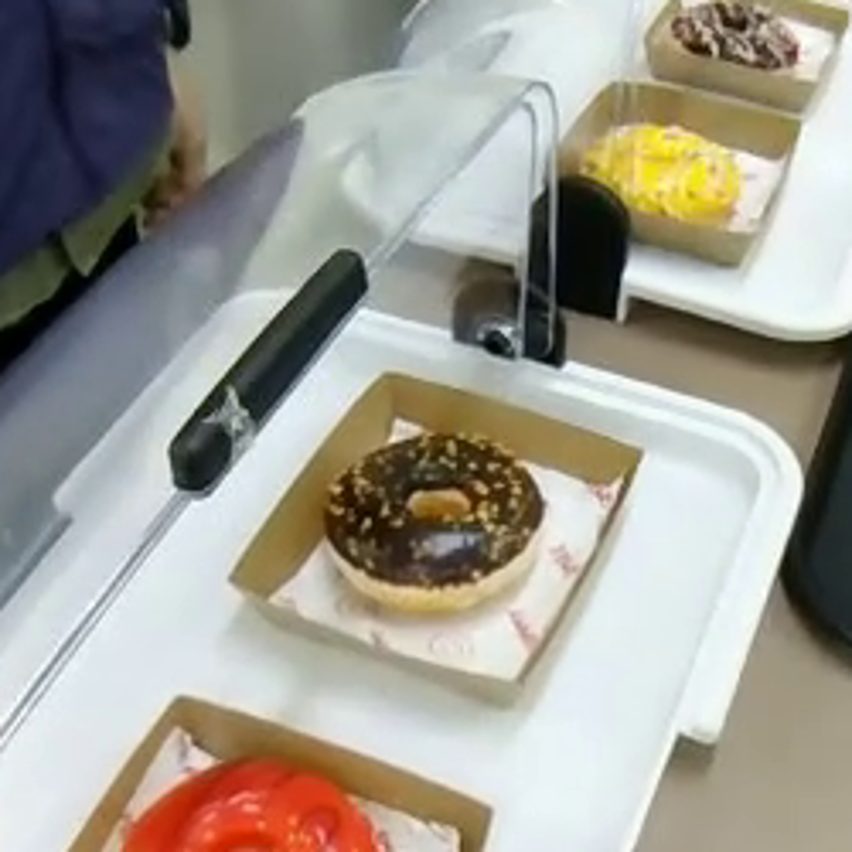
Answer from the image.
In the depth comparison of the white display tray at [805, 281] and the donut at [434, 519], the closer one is the donut.
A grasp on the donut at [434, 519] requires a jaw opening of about nine centimetres.
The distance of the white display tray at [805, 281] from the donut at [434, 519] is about thirty centimetres.
